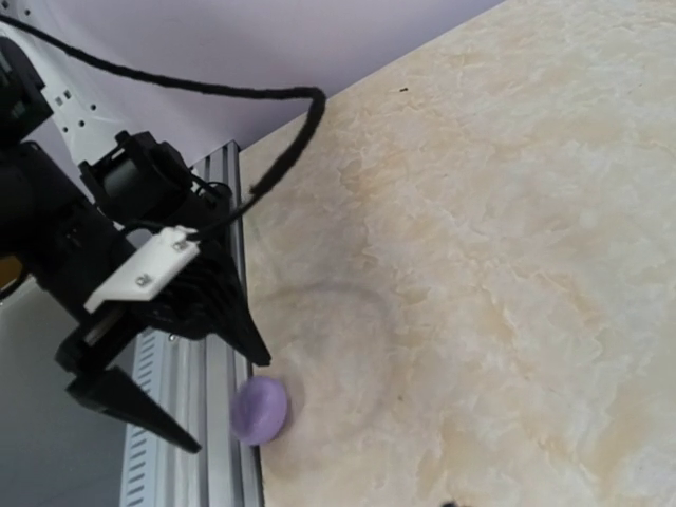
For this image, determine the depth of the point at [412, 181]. Approx. 48.0cm
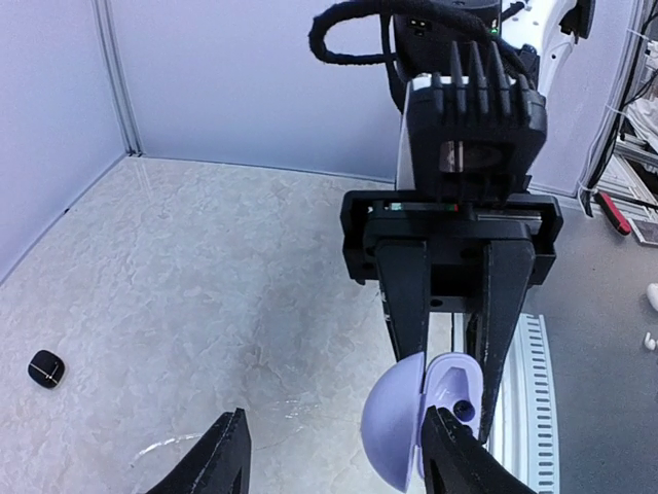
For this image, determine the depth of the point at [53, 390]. Approx. 33.0cm
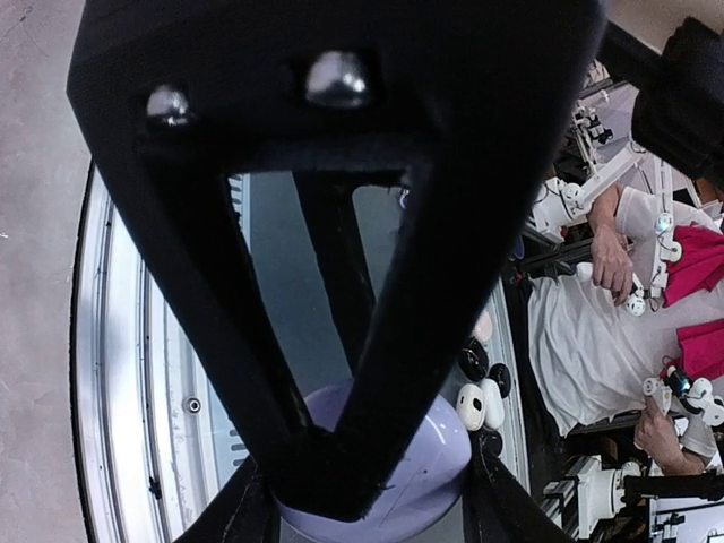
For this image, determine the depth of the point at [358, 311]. Approx. 9.4cm
